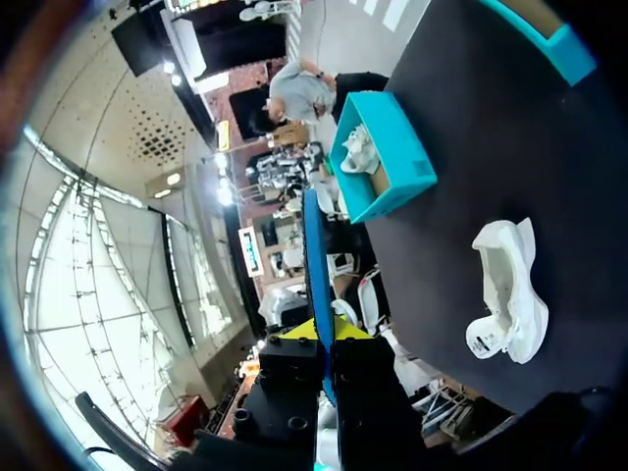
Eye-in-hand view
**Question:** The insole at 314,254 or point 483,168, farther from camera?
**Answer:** Point 483,168.

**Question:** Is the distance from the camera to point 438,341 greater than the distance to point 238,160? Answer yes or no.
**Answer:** No.

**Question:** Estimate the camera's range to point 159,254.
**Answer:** 438 cm.

